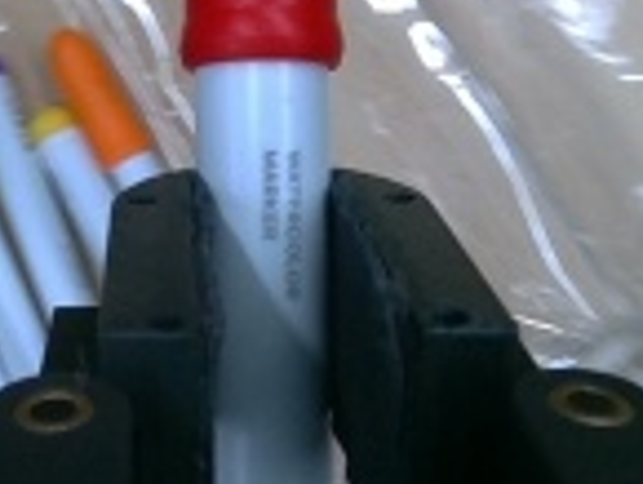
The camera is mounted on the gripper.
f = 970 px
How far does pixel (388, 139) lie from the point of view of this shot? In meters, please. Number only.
0.316

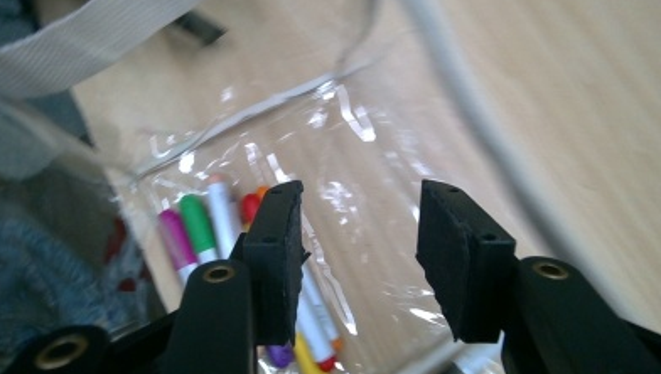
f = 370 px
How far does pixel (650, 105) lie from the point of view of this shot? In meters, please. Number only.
0.337

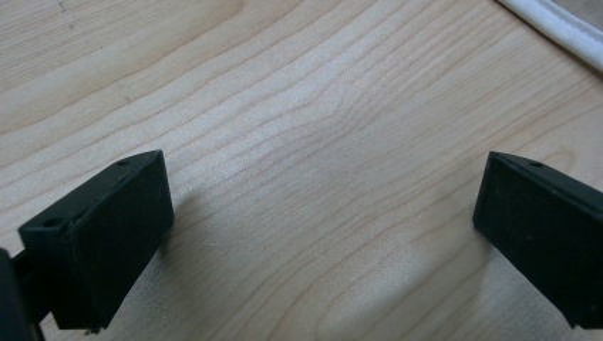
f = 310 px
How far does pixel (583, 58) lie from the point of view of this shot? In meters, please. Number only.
0.116

